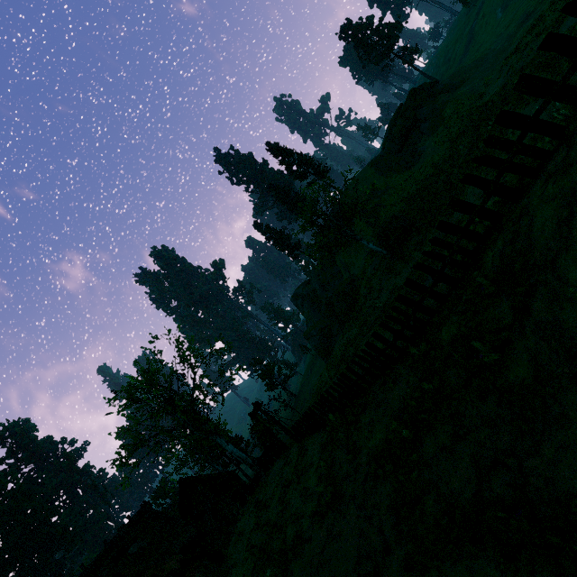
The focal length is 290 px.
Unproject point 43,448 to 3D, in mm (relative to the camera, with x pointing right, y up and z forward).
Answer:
(-62201, -40666, 73312)

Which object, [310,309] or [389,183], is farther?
[310,309]

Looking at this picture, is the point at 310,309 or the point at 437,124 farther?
the point at 310,309

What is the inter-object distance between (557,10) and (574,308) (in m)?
31.4

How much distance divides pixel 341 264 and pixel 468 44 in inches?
1821

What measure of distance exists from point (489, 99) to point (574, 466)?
30626 mm

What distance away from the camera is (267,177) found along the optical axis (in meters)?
72.4

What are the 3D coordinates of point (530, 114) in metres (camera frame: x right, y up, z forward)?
(13.39, 9.65, 15.95)

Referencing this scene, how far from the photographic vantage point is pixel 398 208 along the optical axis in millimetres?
34531

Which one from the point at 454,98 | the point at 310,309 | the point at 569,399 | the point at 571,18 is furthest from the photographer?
the point at 310,309

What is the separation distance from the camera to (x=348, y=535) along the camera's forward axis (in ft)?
29.0

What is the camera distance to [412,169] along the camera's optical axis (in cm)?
3462

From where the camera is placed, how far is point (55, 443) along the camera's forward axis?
75312 mm

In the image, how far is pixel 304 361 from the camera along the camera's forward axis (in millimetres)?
74312

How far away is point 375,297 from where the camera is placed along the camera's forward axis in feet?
86.7

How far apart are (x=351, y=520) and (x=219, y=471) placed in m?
43.4

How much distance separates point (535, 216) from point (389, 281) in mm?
19240

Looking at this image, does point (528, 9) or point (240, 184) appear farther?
point (240, 184)

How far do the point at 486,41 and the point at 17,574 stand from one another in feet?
409

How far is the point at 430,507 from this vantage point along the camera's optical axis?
6.50 meters

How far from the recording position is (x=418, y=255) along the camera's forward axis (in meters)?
20.0

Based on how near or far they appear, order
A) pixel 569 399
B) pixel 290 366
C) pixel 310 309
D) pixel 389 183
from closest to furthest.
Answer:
pixel 569 399, pixel 389 183, pixel 310 309, pixel 290 366

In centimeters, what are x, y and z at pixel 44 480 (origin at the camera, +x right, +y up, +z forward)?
(-5790, -4549, 6850)
